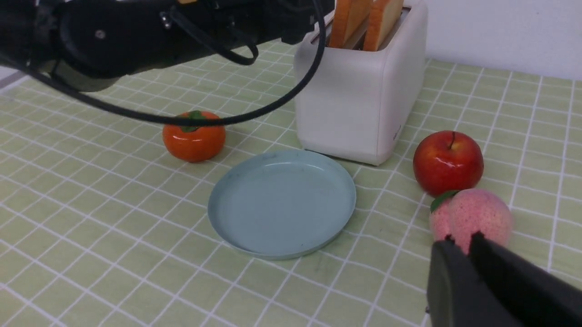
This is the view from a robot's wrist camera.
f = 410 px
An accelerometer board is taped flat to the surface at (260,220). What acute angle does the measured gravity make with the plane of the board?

89 degrees

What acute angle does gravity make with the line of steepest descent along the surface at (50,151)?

90 degrees

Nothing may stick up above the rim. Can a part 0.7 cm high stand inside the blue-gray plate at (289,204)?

yes

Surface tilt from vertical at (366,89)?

4 degrees

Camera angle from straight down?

51 degrees

